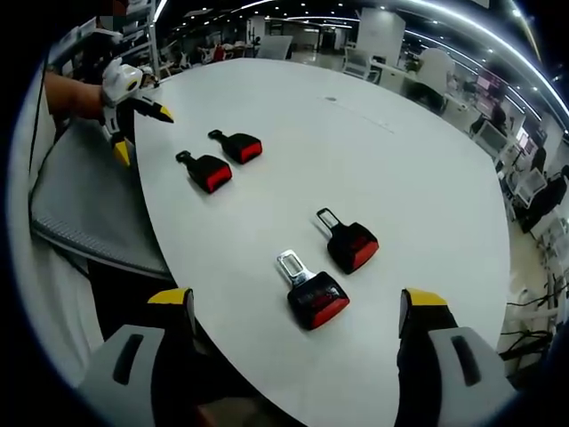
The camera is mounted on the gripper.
Pick the farther one: the surface at (397,204) or the surface at (392,275). Return JSON. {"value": "surface at (397,204)"}
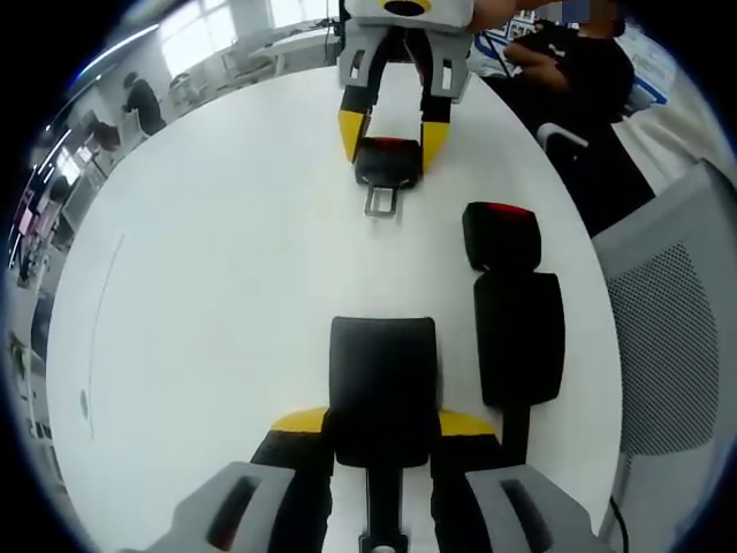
Pick the farther one: the surface at (465,380) or the surface at (256,202). Return JSON. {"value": "surface at (256,202)"}
